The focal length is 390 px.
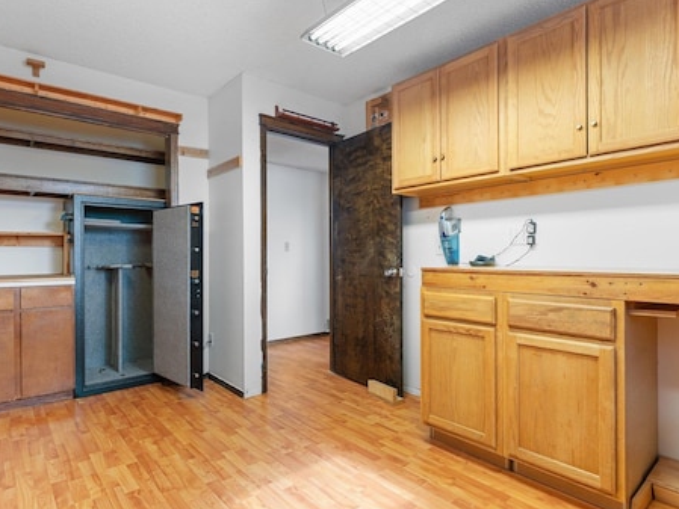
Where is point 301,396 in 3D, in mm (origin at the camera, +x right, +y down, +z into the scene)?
(-331, 1174, 3134)

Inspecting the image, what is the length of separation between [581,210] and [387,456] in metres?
1.81

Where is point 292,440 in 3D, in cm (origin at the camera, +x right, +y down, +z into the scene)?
(-31, 116, 236)

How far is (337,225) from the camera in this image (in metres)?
3.79

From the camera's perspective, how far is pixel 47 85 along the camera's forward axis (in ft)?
8.99

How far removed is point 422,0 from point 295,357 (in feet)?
11.6

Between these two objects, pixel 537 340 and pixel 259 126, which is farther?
pixel 259 126

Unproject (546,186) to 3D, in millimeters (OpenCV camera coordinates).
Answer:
(1250, -414, 2571)

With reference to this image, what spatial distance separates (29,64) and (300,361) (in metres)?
3.55

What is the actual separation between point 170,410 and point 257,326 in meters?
0.92

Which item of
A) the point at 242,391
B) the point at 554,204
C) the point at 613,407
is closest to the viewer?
the point at 613,407

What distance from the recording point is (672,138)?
6.24 feet

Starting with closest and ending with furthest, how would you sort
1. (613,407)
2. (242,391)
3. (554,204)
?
1. (613,407)
2. (554,204)
3. (242,391)

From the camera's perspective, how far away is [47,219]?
122 inches

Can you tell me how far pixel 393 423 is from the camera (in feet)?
8.77

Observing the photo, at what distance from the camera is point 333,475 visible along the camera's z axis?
1.99 meters

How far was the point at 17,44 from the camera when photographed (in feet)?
8.40

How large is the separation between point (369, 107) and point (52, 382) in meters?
3.49

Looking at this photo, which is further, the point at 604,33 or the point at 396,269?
the point at 396,269

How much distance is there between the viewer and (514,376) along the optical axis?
2.08 m

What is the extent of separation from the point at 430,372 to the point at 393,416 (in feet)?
2.00

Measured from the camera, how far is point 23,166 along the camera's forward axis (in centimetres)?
297

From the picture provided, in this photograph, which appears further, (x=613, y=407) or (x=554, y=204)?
(x=554, y=204)
